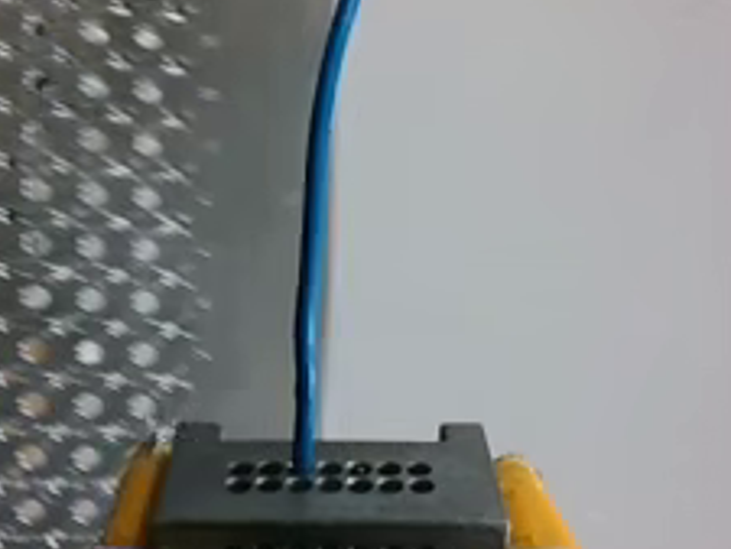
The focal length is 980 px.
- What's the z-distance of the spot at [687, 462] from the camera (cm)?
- 42.7 centimetres
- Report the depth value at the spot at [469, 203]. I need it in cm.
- 41.0 centimetres
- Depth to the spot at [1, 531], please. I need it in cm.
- 35.7 centimetres
